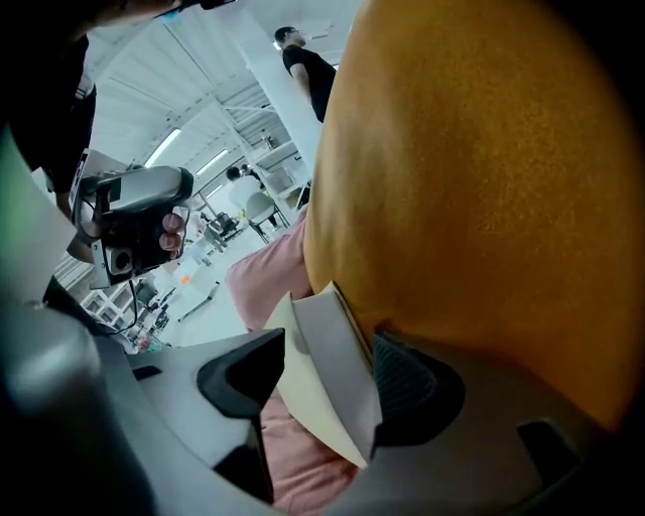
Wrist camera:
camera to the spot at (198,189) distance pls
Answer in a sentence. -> The range from the camera to the spot at (198,189) is 13.9 feet.
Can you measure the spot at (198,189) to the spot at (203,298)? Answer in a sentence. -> The distance separating the spot at (198,189) and the spot at (203,298) is roughly 15.6 feet.
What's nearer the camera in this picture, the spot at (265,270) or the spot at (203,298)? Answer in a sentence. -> Weighing the spot at (265,270) against the spot at (203,298) for camera distance, the nearer is the spot at (265,270).
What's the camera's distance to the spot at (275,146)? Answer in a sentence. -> Measured from the camera, the spot at (275,146) is 4.1 feet away.
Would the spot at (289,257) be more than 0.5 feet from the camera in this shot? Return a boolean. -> True
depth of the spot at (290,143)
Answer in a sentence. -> Looking through the camera, the spot at (290,143) is about 4.1 feet away.
